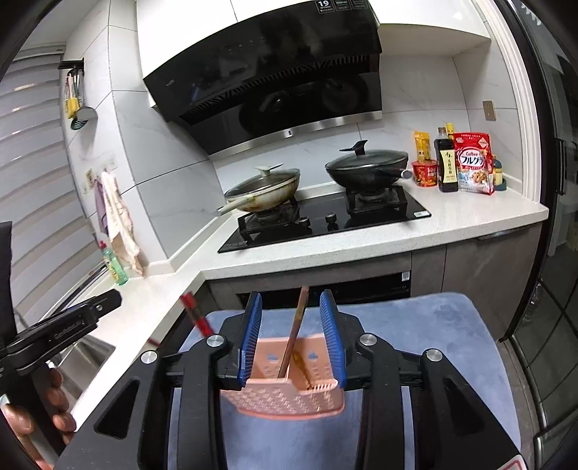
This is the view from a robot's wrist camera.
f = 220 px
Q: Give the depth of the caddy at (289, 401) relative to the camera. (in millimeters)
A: 248 mm
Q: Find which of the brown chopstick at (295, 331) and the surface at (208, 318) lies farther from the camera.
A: the surface at (208, 318)
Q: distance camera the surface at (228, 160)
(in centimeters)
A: 112.8 cm
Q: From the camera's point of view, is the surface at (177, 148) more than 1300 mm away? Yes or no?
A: no
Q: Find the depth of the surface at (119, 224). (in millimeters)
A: 670 mm
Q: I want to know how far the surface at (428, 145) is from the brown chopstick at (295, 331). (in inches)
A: 43.0 in
